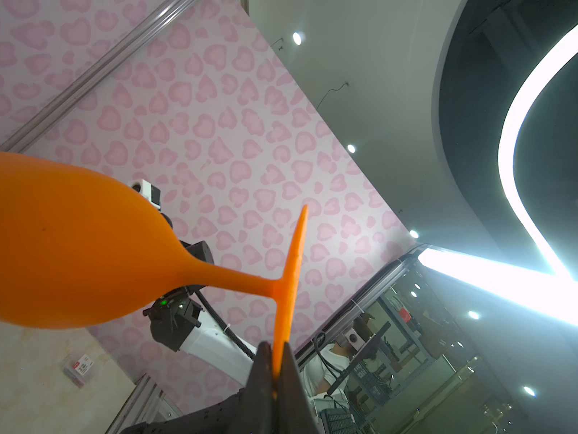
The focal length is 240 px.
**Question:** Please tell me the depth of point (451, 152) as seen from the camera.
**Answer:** around 216.8 cm

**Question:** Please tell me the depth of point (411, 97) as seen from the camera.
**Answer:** around 195.8 cm

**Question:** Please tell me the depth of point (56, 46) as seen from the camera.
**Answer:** around 55.2 cm

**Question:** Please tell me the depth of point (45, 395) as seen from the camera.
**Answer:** around 48.1 cm

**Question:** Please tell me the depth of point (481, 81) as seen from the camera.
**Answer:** around 191.9 cm

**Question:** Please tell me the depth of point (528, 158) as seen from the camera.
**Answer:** around 175.2 cm

